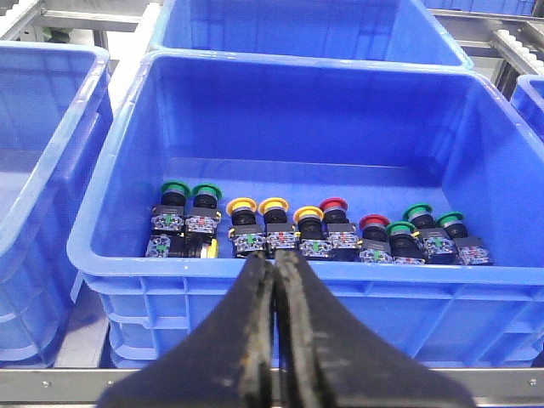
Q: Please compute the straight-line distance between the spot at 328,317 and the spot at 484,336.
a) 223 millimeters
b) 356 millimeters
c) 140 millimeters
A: b) 356 millimeters
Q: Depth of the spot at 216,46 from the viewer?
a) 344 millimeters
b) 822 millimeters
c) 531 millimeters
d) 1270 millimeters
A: b) 822 millimeters
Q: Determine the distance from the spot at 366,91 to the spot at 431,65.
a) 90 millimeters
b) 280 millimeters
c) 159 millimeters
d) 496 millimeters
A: a) 90 millimeters
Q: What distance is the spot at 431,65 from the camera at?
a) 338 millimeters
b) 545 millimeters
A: b) 545 millimeters
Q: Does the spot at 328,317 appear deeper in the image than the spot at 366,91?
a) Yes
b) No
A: b) No
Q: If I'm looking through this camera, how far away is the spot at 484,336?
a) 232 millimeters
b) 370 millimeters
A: b) 370 millimeters
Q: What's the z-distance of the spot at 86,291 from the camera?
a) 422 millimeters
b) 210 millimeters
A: a) 422 millimeters
